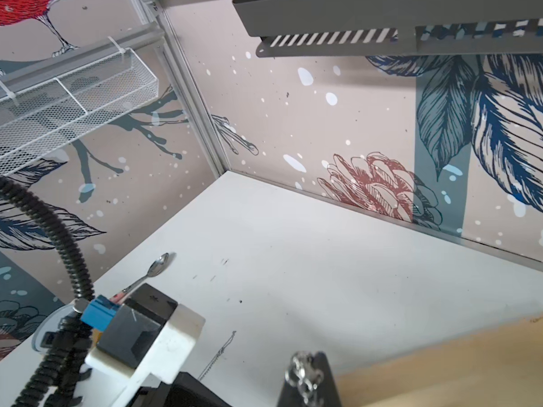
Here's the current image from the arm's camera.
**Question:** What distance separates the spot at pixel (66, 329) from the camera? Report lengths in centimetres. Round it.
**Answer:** Maybe 18 cm.

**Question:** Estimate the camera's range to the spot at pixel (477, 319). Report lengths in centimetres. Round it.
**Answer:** It's about 38 cm away.

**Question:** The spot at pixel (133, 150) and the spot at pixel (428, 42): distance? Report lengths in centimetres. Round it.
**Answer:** About 67 cm apart.

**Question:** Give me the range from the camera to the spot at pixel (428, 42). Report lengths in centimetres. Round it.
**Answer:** Maybe 23 cm.

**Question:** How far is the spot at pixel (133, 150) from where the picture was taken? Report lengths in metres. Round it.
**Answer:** I'd estimate 0.74 m.

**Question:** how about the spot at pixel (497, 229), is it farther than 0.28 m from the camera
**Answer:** Yes

